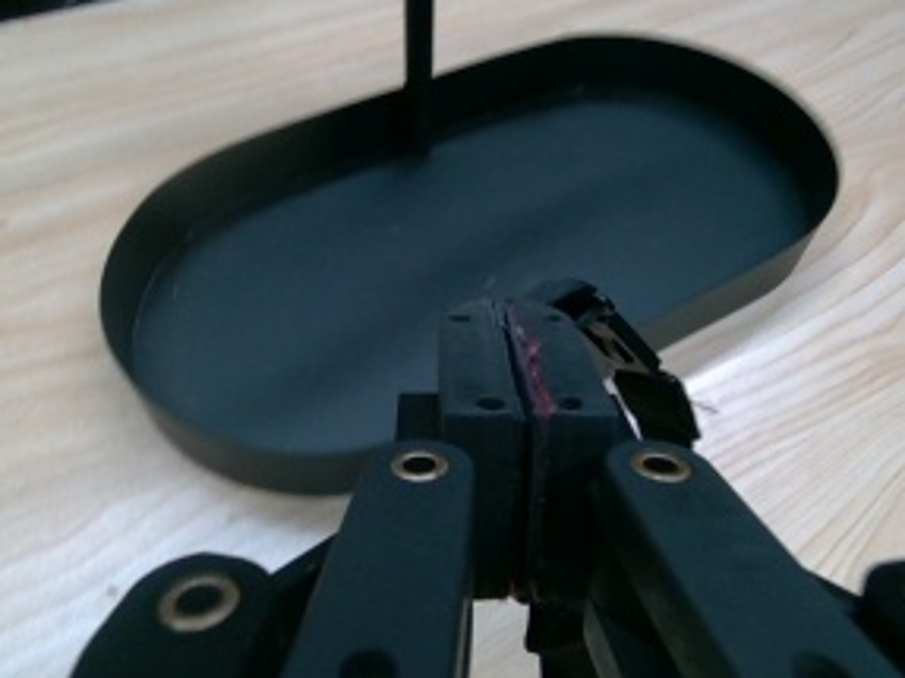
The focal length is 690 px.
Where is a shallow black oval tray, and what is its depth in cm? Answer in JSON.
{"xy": [625, 168], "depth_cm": 31.4}
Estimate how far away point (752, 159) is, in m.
0.321
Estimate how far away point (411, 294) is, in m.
0.264
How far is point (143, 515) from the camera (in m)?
0.211
